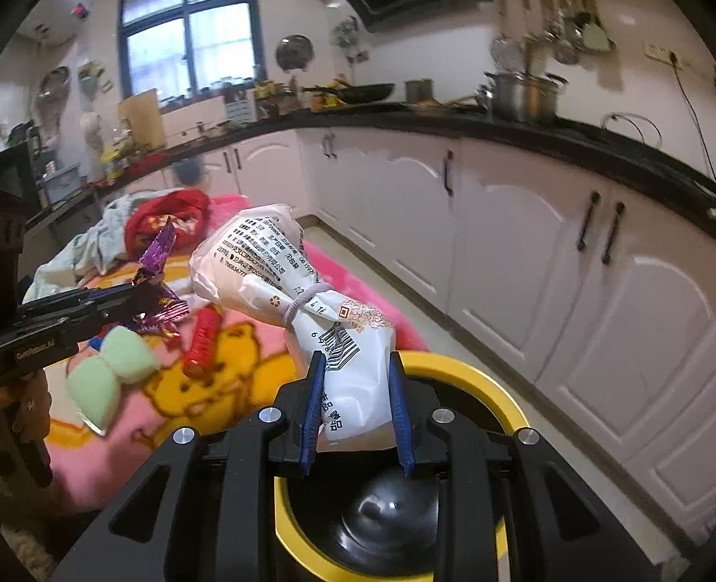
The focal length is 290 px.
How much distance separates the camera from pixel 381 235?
1.166 meters

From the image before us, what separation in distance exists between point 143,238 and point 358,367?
66.0 cm

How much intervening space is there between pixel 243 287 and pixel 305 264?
35mm

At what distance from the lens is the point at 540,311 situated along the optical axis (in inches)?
23.42

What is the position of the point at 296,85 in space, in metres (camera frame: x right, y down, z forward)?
(-0.458, -1.550, 1.723)

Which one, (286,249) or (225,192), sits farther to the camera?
(225,192)

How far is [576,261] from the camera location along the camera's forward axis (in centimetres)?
46.3

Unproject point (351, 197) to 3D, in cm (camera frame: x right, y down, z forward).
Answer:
(-3.0, -42.9, 126.6)

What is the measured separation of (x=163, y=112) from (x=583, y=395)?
266.5cm

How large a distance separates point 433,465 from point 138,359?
330 millimetres

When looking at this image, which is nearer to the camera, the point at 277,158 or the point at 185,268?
the point at 185,268

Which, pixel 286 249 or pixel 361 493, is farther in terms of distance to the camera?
pixel 361 493

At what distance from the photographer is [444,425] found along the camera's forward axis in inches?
2.87

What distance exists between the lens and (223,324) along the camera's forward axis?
13.05 inches

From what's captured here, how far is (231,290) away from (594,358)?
2.316 feet

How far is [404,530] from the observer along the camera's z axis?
0.198 m

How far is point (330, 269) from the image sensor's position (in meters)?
0.410

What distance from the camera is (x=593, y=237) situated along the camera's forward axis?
407 mm

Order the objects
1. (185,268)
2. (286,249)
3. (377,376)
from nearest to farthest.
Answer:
(377,376), (286,249), (185,268)

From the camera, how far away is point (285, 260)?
14.6cm

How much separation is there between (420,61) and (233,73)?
140.6cm

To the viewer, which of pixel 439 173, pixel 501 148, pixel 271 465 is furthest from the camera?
pixel 439 173

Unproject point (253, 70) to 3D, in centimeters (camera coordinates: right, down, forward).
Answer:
(-79.2, -167.6, 159.3)
